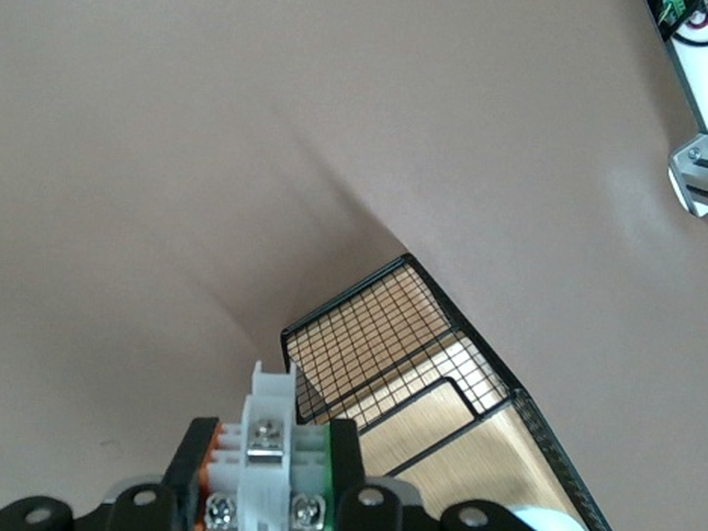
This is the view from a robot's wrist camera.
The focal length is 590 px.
- the spot at (97, 214) distance from viewpoint: 52.4 cm
- measured depth of the spot at (631, 487): 77.8 cm
- the spot at (654, 451) vs the spot at (226, 124) farther: The spot at (654, 451)
- the spot at (669, 212) observed depth: 64.2 cm
- est. distance the spot at (9, 410) to the spot at (97, 214): 23.4 cm
- the spot at (226, 124) to the spot at (627, 282) straight line: 46.0 cm
- the spot at (9, 410) z-depth: 57.5 cm
- the spot at (627, 282) camera range: 66.3 cm
